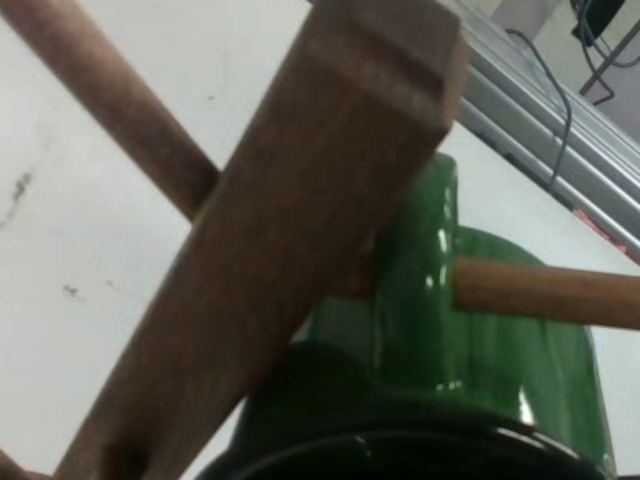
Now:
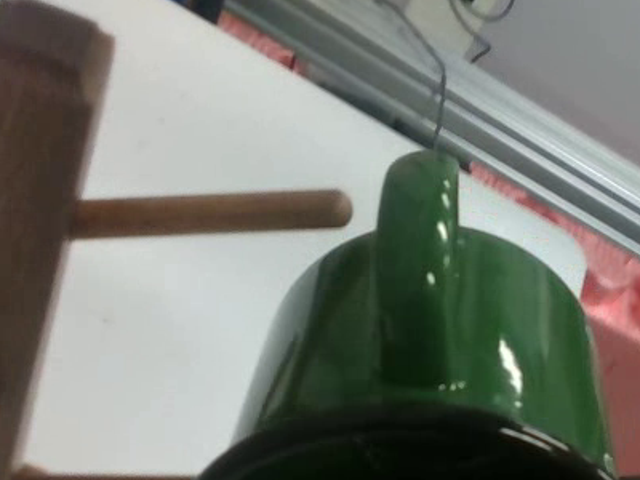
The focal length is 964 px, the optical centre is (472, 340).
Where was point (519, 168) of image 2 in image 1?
[630, 224]
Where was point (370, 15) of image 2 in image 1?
[501, 44]
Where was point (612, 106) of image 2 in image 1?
out of view
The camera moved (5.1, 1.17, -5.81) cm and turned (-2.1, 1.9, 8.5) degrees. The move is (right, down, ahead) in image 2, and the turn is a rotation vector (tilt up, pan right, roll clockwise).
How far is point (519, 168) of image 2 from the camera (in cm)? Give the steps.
In image 1: (630, 224)
Lens distortion: small
With the camera's turn undone = (630, 224) rotated by (2.1, -1.9, -8.5) degrees = (577, 169)
Parallax in x = 577 - 519 = 58 px
Pixels from centre = 577 - 472 = 105 px
Depth = (focal length · move right - pixels from centre · move ahead) / parallax = (964 · 5.1 - 105 · (-5.81)) / 58 = (4916.4 - (-610.05)) / 58 = 5526.45 / 58 = 95.3 cm
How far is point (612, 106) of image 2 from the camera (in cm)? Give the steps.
In image 1: out of view, so can't triangulate
Depth ≈ 111.6 cm
